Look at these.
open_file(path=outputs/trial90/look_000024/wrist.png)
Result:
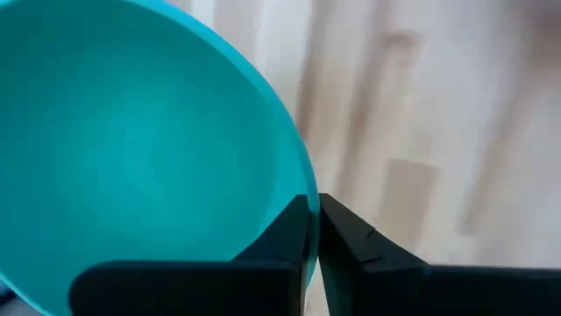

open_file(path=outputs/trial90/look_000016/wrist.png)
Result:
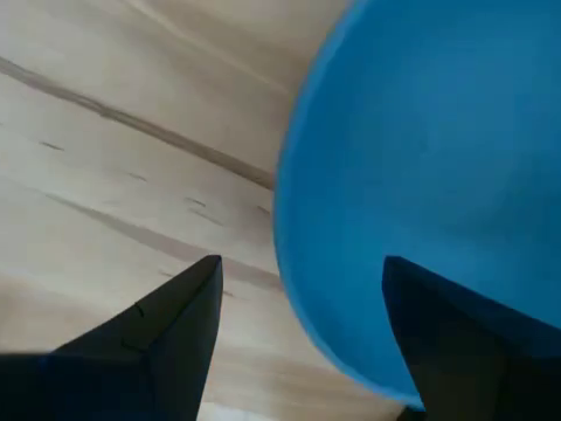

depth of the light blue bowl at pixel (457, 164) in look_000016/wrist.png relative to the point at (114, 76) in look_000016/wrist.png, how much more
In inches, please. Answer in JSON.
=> {"answer_in": 1.3}
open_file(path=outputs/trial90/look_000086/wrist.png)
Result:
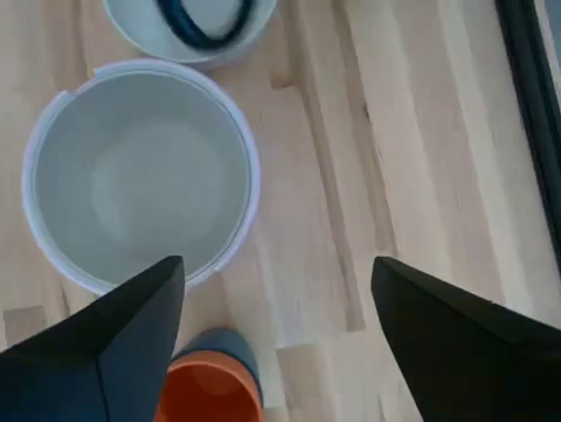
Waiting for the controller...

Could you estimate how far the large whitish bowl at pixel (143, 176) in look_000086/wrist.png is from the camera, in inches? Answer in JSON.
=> {"answer_in": 14.4}
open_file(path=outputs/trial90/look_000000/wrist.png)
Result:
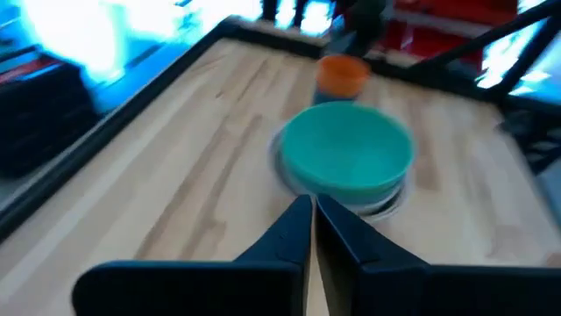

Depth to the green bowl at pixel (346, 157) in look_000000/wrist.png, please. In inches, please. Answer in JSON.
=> {"answer_in": 14.5}
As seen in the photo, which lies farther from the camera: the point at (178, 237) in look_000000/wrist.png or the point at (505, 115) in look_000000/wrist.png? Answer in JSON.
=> {"answer": "point at (505, 115) in look_000000/wrist.png"}
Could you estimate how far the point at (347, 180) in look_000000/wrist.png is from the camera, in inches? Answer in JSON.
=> {"answer_in": 13.3}
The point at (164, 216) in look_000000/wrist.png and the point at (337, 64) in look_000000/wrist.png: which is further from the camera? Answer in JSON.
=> {"answer": "point at (337, 64) in look_000000/wrist.png"}
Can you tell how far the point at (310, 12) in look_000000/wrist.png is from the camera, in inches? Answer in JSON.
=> {"answer_in": 40.2}
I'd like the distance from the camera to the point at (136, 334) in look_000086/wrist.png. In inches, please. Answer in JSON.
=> {"answer_in": 2.6}
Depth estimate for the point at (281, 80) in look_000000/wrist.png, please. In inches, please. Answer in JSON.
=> {"answer_in": 25.9}
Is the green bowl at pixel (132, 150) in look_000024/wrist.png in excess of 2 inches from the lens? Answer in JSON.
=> {"answer": true}
